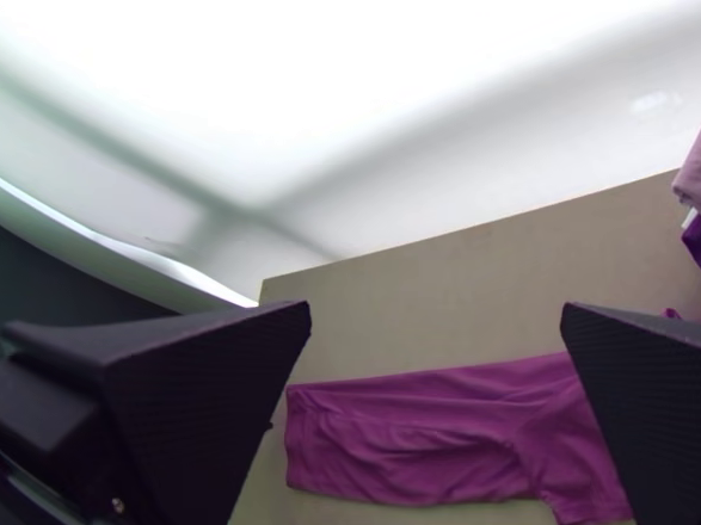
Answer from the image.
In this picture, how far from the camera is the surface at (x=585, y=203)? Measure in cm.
44.3
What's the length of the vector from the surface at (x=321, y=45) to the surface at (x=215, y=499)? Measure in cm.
45.9
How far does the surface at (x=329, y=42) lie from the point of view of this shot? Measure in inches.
16.5
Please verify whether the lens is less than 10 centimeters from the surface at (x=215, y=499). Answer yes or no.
Yes
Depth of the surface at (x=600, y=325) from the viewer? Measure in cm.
7.7
